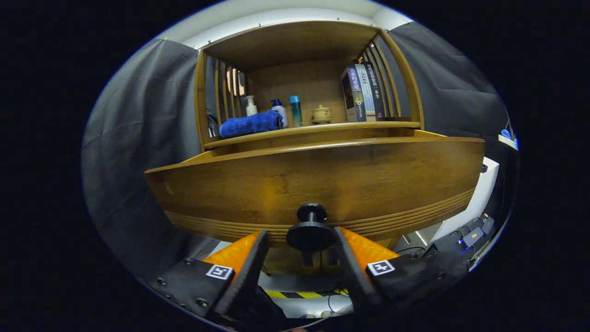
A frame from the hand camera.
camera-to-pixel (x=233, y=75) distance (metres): 0.467
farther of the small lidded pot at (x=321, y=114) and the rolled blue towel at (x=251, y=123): small lidded pot
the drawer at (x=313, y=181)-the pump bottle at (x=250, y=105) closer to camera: drawer
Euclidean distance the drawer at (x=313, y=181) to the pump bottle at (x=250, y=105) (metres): 0.580
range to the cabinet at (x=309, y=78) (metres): 0.563
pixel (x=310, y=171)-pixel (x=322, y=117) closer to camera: pixel (x=310, y=171)
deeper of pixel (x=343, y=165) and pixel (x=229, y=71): pixel (x=229, y=71)
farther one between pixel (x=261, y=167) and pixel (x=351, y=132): pixel (x=351, y=132)
